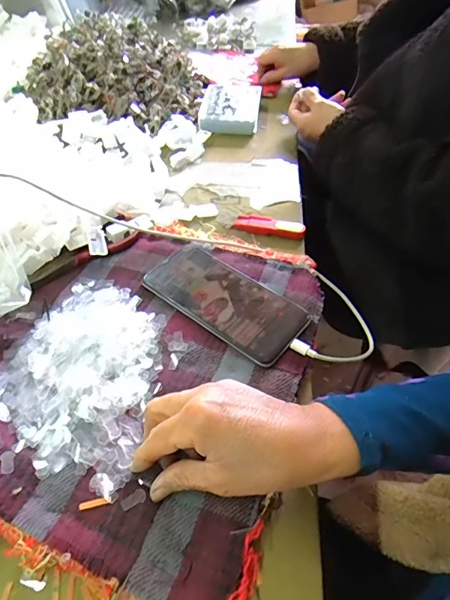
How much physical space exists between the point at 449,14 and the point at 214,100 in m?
0.359

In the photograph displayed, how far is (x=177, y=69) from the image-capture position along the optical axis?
0.759 meters

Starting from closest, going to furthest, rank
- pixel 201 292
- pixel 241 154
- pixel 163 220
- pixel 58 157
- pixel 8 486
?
pixel 8 486 → pixel 201 292 → pixel 163 220 → pixel 58 157 → pixel 241 154

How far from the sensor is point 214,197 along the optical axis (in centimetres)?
57.1

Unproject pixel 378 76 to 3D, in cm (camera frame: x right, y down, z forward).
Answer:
(21.2, -30.9, 58.8)

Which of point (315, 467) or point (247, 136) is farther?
point (247, 136)

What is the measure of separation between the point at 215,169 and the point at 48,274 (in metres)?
0.291

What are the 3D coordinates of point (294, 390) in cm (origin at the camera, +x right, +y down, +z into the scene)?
(5.8, 7.6, 35.7)

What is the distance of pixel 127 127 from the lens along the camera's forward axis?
64.1 cm

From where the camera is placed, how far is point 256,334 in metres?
0.384

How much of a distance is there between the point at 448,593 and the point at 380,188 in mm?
407

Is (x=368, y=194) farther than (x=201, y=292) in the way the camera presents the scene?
Yes

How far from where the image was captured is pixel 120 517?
29.0cm

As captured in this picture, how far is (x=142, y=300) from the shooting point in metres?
0.422

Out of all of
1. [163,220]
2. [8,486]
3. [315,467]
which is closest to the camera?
[315,467]

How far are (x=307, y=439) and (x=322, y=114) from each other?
51.8cm

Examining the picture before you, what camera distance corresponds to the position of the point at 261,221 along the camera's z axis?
510mm

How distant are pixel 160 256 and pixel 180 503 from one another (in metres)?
0.253

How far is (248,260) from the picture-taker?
461 millimetres

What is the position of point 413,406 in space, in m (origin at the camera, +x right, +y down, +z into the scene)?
(0.133, 0.075, 0.301)

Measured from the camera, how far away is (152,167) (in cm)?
60.0

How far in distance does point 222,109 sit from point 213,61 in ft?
0.833

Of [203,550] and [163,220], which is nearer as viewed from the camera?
[203,550]
